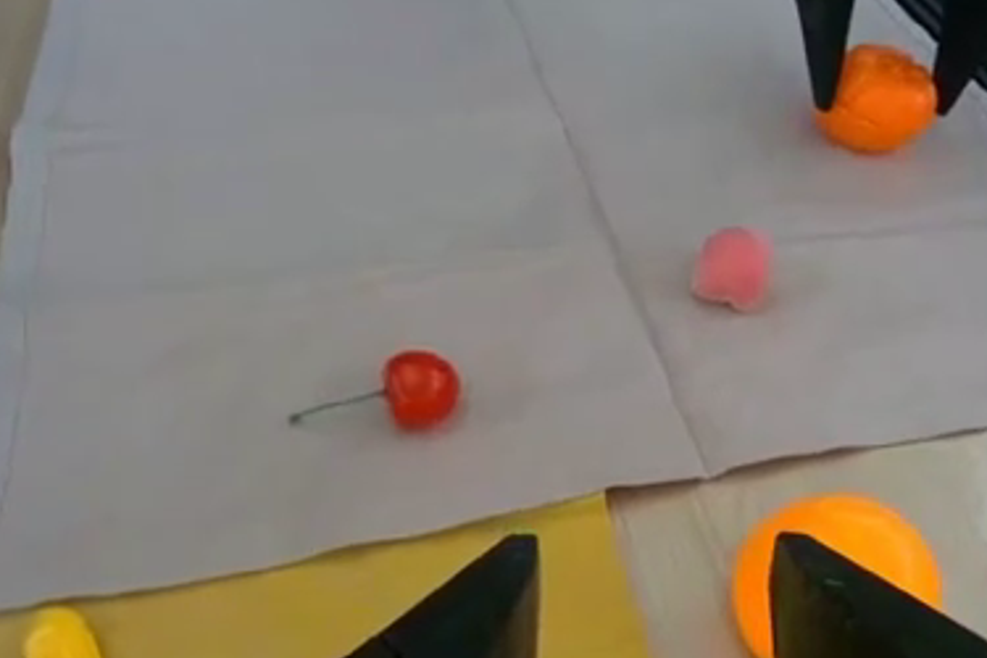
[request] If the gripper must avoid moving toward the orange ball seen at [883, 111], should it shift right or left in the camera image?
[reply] left
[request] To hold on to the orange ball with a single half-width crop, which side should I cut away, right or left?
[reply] left
